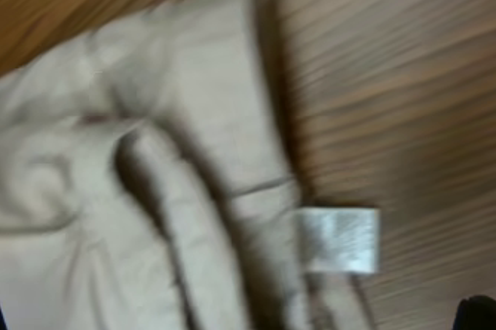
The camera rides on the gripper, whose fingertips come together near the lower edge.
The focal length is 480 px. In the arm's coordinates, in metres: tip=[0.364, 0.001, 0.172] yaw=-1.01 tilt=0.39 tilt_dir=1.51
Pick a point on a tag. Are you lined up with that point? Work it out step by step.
Tag: pixel (342, 229)
Where the gripper would land: (333, 144)
Offset right in the image ≈ 0.007 m
Offset up in the image ≈ -0.048 m
Image right, in the arm's axes = (cos(yaw), sin(yaw)) = (cos(-1.01), sin(-1.01)) = (0.532, -0.847)
Image up, in the arm's axes = (-sin(yaw), cos(yaw)) = (0.847, 0.532)
Move = offset right * image right + offset up * image up = 0.007 * (0.532, -0.847) + (-0.048) * (0.847, 0.532) = (-0.037, -0.031) m
New position = tip + move = (0.364, 0.001) + (-0.037, -0.031) = (0.327, -0.030) m
Distance to move = sqrt((-0.037)^2 + (-0.031)^2) = 0.048 m
Lined up (within 0.02 m)? 0.048 >= 0.02, so no
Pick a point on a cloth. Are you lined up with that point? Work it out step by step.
Cloth: pixel (88, 196)
Where the gripper would land: (333, 144)
Offset right in the image ≈ -0.107 m
Offset up in the image ≈ -0.020 m
Image right, in the arm's axes = (cos(yaw), sin(yaw)) = (cos(-1.01), sin(-1.01)) = (0.532, -0.847)
Image up, in the arm's axes = (-sin(yaw), cos(yaw)) = (0.847, 0.532)
Move = offset right * image right + offset up * image up = -0.107 * (0.532, -0.847) + (-0.020) * (0.847, 0.532) = (-0.074, 0.080) m
New position = tip + move = (0.364, 0.001) + (-0.074, 0.080) = (0.290, 0.081) m
Distance to move = sqrt((-0.074)^2 + 0.080^2) = 0.109 m
Lined up (within 0.02 m)? 0.109 >= 0.02, so no
